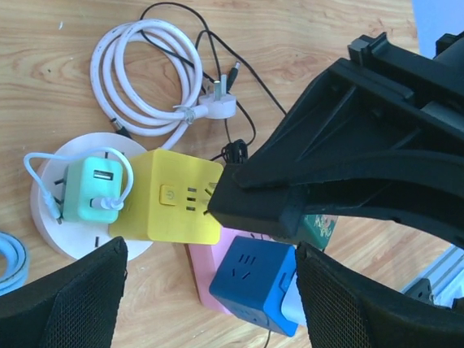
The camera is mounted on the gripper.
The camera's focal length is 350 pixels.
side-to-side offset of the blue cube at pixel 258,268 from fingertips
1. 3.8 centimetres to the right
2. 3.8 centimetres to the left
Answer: 1.
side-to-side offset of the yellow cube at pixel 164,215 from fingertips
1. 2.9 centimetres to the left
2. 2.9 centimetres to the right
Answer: 1.
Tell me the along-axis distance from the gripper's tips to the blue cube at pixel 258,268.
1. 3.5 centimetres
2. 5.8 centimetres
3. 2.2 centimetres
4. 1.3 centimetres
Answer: 2.
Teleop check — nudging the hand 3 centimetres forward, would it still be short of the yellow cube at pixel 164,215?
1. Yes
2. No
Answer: 1.
